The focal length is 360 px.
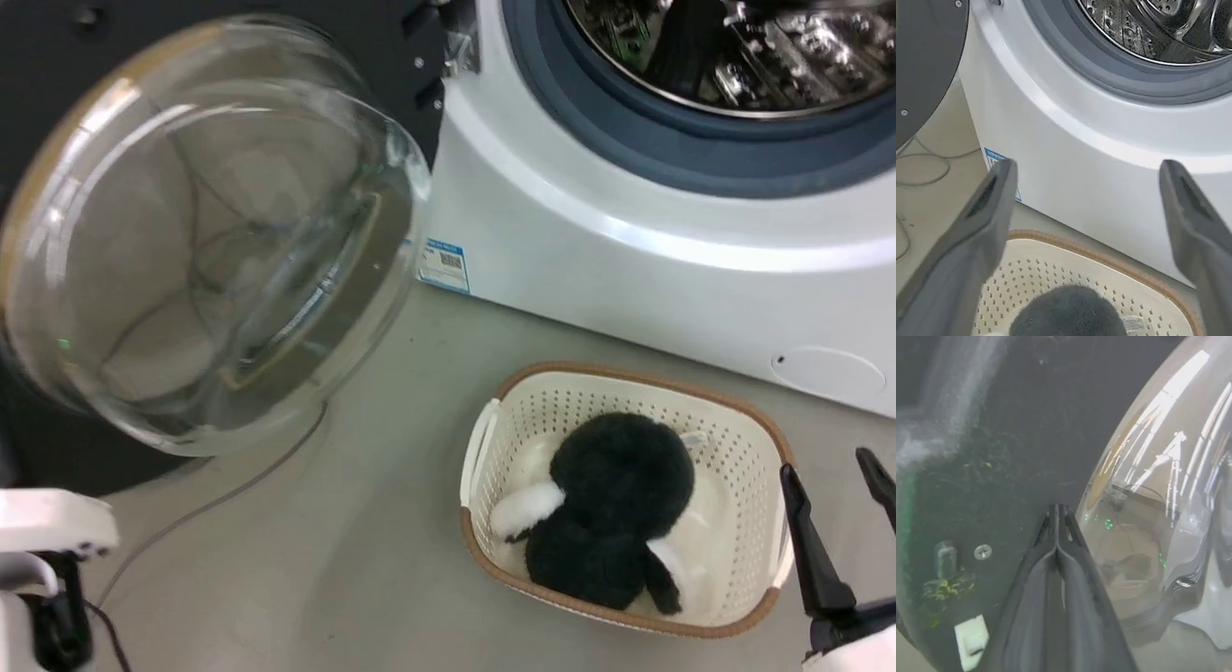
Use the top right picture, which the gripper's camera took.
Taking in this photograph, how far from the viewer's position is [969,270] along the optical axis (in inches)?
3.11

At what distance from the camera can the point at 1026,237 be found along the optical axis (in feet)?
1.59

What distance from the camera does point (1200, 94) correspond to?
368 millimetres

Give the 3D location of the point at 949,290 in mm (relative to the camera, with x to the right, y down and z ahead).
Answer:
(-23, 24, 73)

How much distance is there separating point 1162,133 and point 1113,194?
0.13 meters

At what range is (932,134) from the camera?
3.307ft

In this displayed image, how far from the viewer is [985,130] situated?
0.63 meters

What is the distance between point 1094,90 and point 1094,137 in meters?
0.07

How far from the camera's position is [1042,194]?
2.104ft

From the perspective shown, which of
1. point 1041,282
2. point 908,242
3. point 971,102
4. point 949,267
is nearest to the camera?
point 949,267

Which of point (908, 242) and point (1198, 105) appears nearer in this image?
point (1198, 105)

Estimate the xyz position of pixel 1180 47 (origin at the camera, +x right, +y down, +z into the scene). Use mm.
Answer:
(241, -248, 720)

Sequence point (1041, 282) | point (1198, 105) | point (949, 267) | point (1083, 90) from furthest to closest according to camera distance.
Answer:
point (1041, 282) > point (1083, 90) > point (1198, 105) > point (949, 267)

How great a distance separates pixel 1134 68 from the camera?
42.7 centimetres

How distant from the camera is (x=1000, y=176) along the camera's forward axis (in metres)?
0.10

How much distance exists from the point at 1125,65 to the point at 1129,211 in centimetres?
21.0

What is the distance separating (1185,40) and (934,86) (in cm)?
51.2

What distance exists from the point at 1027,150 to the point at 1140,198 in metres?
0.20

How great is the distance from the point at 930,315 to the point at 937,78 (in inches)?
17.81

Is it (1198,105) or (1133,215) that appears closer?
(1198,105)

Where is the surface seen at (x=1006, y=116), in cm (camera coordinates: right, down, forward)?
(-9.0, -8.3, 57.0)

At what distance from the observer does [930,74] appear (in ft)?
1.52

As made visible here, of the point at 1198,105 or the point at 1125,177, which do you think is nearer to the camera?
the point at 1198,105
